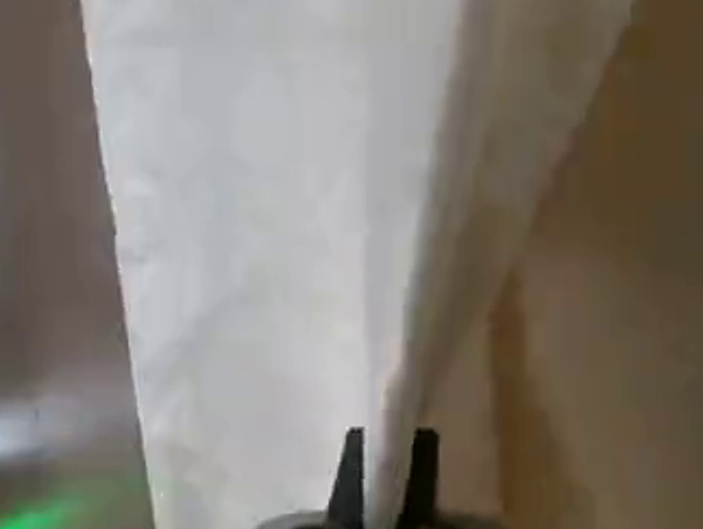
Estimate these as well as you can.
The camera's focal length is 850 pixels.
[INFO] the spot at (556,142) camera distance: 16.6 cm.
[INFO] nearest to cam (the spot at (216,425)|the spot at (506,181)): The spot at (506,181).
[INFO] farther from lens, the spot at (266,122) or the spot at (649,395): The spot at (266,122).
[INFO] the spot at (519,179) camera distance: 16.2 cm.
